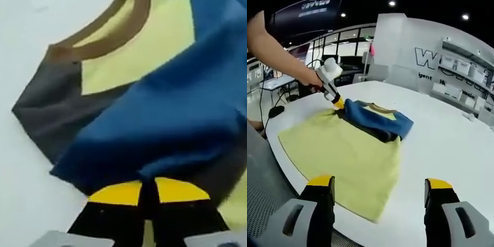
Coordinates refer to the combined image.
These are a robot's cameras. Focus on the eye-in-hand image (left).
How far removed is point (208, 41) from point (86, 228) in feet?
0.52

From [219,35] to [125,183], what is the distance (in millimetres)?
140

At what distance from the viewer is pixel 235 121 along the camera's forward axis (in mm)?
139

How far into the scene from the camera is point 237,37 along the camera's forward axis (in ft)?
0.55

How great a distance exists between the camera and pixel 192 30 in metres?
0.20

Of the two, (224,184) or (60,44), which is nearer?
(224,184)

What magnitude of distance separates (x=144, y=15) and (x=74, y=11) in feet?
0.33

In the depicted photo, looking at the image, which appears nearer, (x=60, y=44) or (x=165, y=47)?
(x=165, y=47)

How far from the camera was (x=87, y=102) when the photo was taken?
0.588 ft

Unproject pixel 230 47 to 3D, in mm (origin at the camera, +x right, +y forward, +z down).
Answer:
(92, 166, -62)

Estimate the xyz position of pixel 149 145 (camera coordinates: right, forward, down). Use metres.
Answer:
(0.016, 0.137, 0.014)

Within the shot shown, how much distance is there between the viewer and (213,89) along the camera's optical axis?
0.15 m

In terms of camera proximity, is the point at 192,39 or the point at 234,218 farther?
the point at 192,39

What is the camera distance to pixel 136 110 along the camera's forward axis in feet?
0.48

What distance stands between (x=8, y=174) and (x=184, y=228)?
157 millimetres

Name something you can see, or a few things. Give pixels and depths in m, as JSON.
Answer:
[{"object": "brown collar", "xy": [121, 26], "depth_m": 0.211}]

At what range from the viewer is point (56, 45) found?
0.22 meters

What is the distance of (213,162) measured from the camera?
0.14 m
